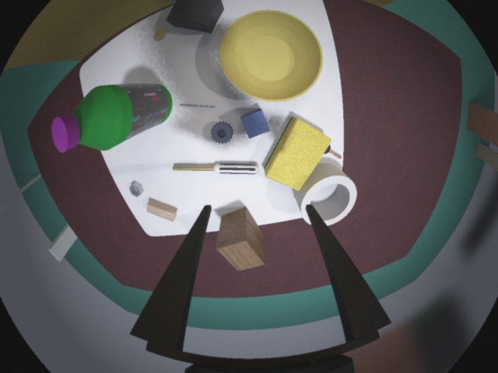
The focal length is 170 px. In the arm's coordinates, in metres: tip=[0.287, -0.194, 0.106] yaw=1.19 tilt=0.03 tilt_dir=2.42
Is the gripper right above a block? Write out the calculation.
Block: at (240, 239)
Where the gripper would land: (254, 158)
Gap right in the image: about -0.022 m
Gap up in the image: about -0.097 m
Image right, in the arm's axes = (cos(yaw), sin(yaw)) = (cos(1.19), sin(1.19)) = (0.372, 0.928)
Image up, in the arm's axes = (-sin(yaw), cos(yaw)) = (-0.928, 0.372)
Move = gap right * image right + gap up * image up = -0.022 * (0.372, 0.928) + (-0.097) * (-0.928, 0.372) = (0.082, -0.056) m
New position = tip + move = (0.287, -0.194) + (0.082, -0.056) = (0.369, -0.250) m
Length of the move = sqrt(0.082^2 + (-0.056)^2) = 0.099 m
Lined up (within 0.02 m)? 0.099 >= 0.02, so no
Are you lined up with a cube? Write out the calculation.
Cube: at (254, 123)
Where the gripper would land: (254, 158)
Gap right in the image: about -0.001 m
Gap up in the image: about 0.062 m
Image right, in the arm's axes = (cos(yaw), sin(yaw)) = (cos(1.19), sin(1.19)) = (0.372, 0.928)
Image up, in the arm's axes = (-sin(yaw), cos(yaw)) = (-0.928, 0.372)
Move = gap right * image right + gap up * image up = -0.001 * (0.372, 0.928) + 0.062 * (-0.928, 0.372) = (-0.058, 0.022) m
New position = tip + move = (0.287, -0.194) + (-0.058, 0.022) = (0.229, -0.172) m
Length of the move = sqrt((-0.058)^2 + 0.022^2) = 0.062 m
Lined up (within 0.02 m)? 0.062 >= 0.02, so no
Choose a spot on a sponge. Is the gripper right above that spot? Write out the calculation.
Sponge: at (296, 154)
Where the gripper would land: (254, 158)
Gap right in the image: about 0.058 m
Gap up in the image: about 0.020 m
Image right, in the arm's axes = (cos(yaw), sin(yaw)) = (cos(1.19), sin(1.19)) = (0.372, 0.928)
Image up, in the arm's axes = (-sin(yaw), cos(yaw)) = (-0.928, 0.372)
Move = gap right * image right + gap up * image up = 0.058 * (0.372, 0.928) + 0.020 * (-0.928, 0.372) = (0.003, 0.061) m
New position = tip + move = (0.287, -0.194) + (0.003, 0.061) = (0.290, -0.133) m
Length of the move = sqrt(0.003^2 + 0.061^2) = 0.061 m
Lined up (within 0.02 m)? 0.061 >= 0.02, so no
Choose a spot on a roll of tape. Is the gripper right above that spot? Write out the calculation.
Roll of tape: at (336, 202)
Where the gripper would land: (254, 158)
Gap right in the image: about 0.157 m
Gap up in the image: about -0.076 m
Image right, in the arm's axes = (cos(yaw), sin(yaw)) = (cos(1.19), sin(1.19)) = (0.372, 0.928)
Image up, in the arm's axes = (-sin(yaw), cos(yaw)) = (-0.928, 0.372)
Move = gap right * image right + gap up * image up = 0.157 * (0.372, 0.928) + (-0.076) * (-0.928, 0.372) = (0.129, 0.117) m
New position = tip + move = (0.287, -0.194) + (0.129, 0.117) = (0.416, -0.077) m
Length of the move = sqrt(0.129^2 + 0.117^2) = 0.174 m
Lined up (within 0.02 m)? 0.174 >= 0.02, so no
